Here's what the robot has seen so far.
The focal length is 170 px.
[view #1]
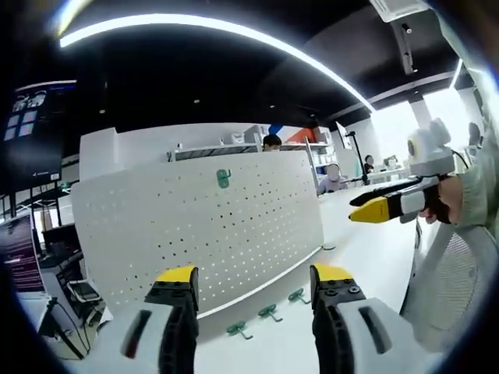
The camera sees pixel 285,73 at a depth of 232 centimetres.
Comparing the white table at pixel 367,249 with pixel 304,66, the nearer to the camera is the white table at pixel 367,249.
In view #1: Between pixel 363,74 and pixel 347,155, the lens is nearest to pixel 363,74.
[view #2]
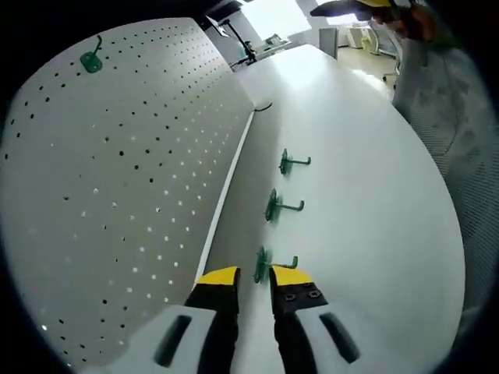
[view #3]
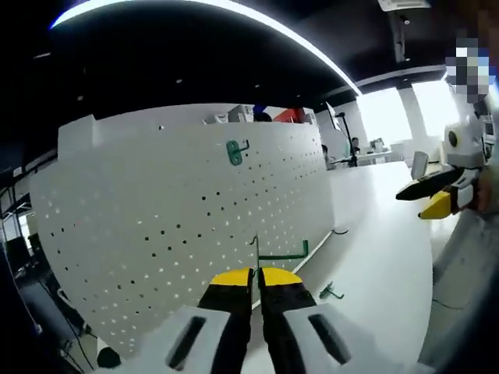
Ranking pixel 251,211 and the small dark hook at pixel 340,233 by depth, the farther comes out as the small dark hook at pixel 340,233.
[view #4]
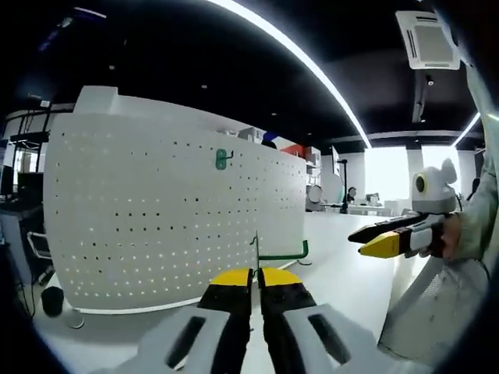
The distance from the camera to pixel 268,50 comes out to 163 centimetres.
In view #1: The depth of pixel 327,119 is 452 centimetres.
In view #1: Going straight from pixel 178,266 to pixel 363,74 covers 443 centimetres.
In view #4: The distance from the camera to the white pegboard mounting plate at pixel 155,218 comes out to 25 centimetres.
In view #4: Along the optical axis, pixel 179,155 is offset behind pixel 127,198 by 6 centimetres.
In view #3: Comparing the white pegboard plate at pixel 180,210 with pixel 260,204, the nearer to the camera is the white pegboard plate at pixel 180,210.
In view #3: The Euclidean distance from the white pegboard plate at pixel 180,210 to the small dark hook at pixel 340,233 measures 50 centimetres.
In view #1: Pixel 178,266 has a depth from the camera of 30 centimetres.
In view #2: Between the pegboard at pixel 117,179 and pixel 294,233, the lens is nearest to the pegboard at pixel 117,179.
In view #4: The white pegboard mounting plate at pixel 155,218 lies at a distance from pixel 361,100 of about 388 centimetres.
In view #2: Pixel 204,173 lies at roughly 25 centimetres from the camera.
